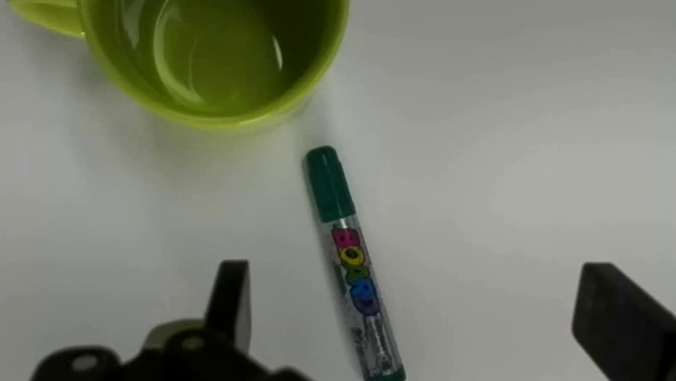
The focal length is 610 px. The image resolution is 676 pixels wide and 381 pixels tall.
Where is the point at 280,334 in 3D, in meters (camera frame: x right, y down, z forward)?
(-0.028, 0.070, 0.292)

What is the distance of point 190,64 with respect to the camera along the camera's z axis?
273 mm

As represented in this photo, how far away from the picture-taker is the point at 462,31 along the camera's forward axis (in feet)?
0.971

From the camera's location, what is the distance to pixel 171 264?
0.941 ft

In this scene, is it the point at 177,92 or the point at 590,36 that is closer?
the point at 177,92

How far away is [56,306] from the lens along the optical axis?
0.929 ft

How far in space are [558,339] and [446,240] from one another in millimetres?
74

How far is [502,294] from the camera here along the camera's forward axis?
0.986 ft

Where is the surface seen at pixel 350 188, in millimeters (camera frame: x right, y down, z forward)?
(5, -1, 292)

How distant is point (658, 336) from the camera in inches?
5.09

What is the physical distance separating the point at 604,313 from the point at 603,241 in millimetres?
169

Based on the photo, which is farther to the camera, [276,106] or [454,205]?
[454,205]

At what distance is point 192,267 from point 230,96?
83mm

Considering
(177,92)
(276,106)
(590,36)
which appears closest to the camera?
(276,106)

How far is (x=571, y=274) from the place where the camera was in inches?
11.93

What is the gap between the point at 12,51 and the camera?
10.95 inches

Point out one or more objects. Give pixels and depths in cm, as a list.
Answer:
- mug (216, 34): 27.4 cm
- marker (355, 271): 27.8 cm

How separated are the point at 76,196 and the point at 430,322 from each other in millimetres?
180
